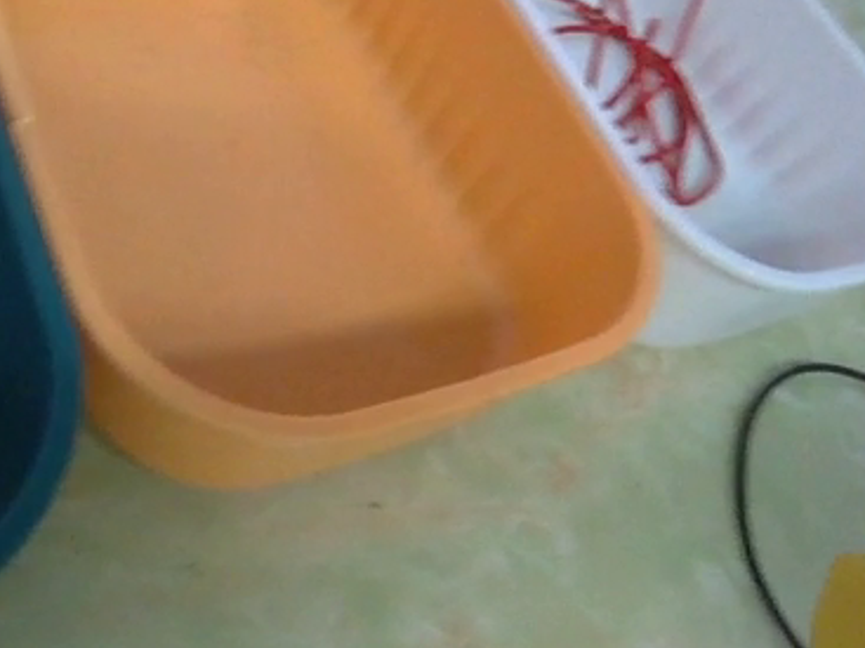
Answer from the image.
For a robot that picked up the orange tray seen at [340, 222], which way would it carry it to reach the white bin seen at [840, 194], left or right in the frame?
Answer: Right.
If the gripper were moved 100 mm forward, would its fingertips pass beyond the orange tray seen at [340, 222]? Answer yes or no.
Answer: No.
